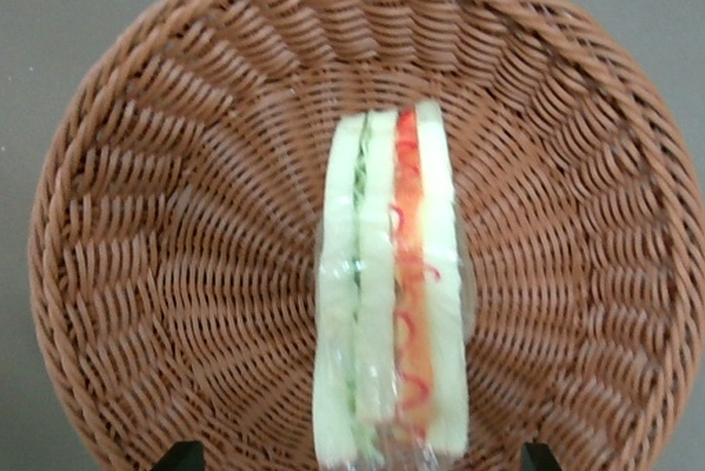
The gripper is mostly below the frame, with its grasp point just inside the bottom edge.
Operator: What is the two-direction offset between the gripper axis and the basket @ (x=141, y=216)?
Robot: Shift 11.7 cm left and 6.6 cm up.
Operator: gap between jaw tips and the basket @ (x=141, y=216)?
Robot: Approximately 17.4 cm.
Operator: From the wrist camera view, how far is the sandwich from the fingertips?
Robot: Something like 4.8 cm.
